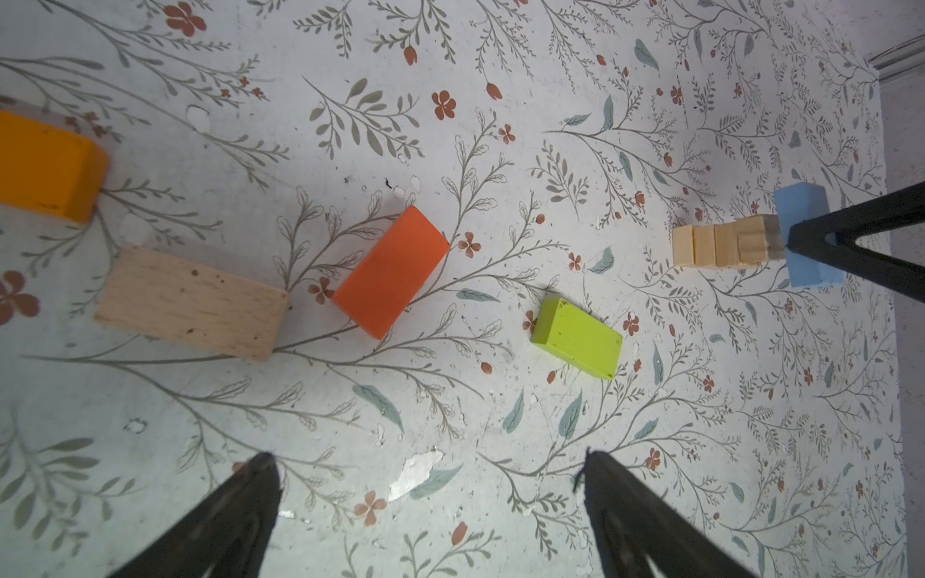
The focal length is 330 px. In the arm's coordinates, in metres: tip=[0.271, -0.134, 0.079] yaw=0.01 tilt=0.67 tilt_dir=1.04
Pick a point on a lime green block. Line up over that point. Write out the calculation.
Lime green block: pixel (570, 334)
Spot straight below the gripper: (375, 406)
Offset right in the image ≈ 0.117 m
Offset up in the image ≈ 0.032 m
Image right, in the arm's axes = (cos(yaw), sin(yaw)) = (cos(0.01), sin(0.01)) = (1.000, 0.010)
Image up, in the arm's axes = (-sin(yaw), cos(yaw)) = (-0.010, 1.000)
Move = offset right * image right + offset up * image up = 0.117 * (1.000, 0.010) + 0.032 * (-0.010, 1.000) = (0.117, 0.033) m
New position = tip + move = (0.271, -0.134) + (0.117, 0.033) = (0.388, -0.101) m
Length of the move = sqrt(0.117^2 + 0.033^2) = 0.122 m
Lined up already (within 0.02 m)? 0.122 >= 0.02, so no
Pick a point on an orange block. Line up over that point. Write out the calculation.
Orange block: pixel (383, 283)
Spot straight below the gripper: (375, 406)
Offset right in the image ≈ 0.000 m
Offset up in the image ≈ 0.057 m
Image right, in the arm's axes = (cos(yaw), sin(yaw)) = (cos(0.01), sin(0.01)) = (1.000, 0.010)
Image up, in the arm's axes = (-sin(yaw), cos(yaw)) = (-0.010, 1.000)
Move = offset right * image right + offset up * image up = 0.000 * (1.000, 0.010) + 0.057 * (-0.010, 1.000) = (-0.001, 0.057) m
New position = tip + move = (0.271, -0.134) + (-0.001, 0.057) = (0.270, -0.077) m
Length of the move = sqrt((-0.001)^2 + 0.057^2) = 0.057 m
Lined up already (within 0.02 m)? 0.057 >= 0.02, so no
